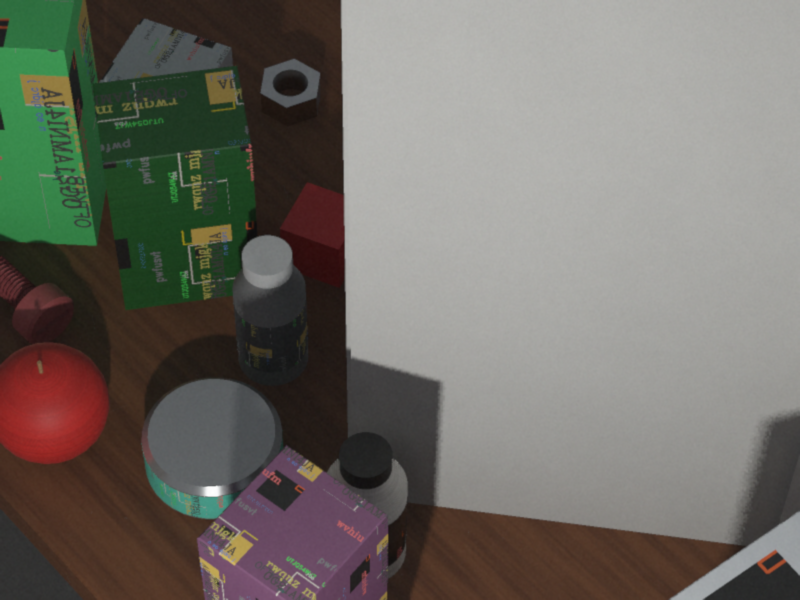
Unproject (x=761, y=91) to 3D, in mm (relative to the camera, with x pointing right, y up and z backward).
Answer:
(164, 95, -1002)

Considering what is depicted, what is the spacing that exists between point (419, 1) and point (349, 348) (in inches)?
11.60

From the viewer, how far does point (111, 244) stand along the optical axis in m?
1.46

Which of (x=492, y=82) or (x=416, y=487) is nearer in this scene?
(x=492, y=82)

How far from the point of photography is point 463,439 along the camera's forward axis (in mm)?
1277

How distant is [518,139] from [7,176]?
462mm

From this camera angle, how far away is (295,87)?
153.5 cm

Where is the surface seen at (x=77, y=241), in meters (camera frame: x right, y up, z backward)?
(-0.212, 0.039, -1.452)

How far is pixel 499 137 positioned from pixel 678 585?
0.38 m

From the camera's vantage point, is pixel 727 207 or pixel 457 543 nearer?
pixel 727 207

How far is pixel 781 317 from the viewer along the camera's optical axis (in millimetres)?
1139

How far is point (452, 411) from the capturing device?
1.25m

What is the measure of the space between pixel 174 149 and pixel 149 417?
0.539 ft

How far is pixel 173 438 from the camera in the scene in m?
1.33

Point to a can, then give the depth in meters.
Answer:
(208,443), 1.326 meters

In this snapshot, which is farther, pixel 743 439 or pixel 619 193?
pixel 743 439

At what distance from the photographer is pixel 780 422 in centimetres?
121.7

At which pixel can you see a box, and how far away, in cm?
(177, 183), 133.0 cm

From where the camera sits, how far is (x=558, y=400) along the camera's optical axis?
123.0 centimetres
